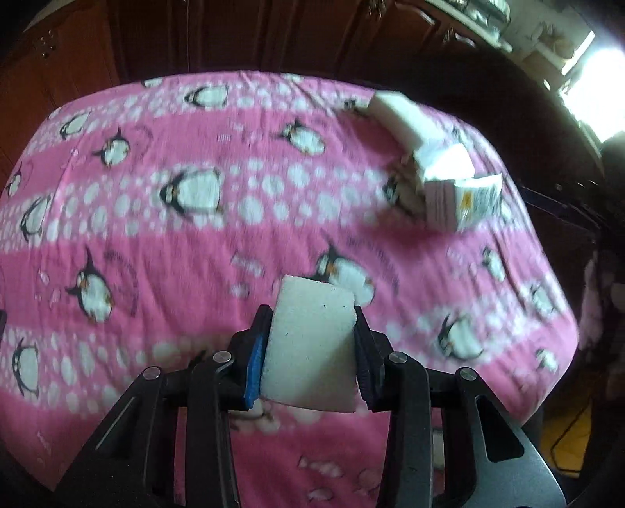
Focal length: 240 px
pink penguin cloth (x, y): x=195, y=235
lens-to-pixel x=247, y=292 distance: 152 millimeters
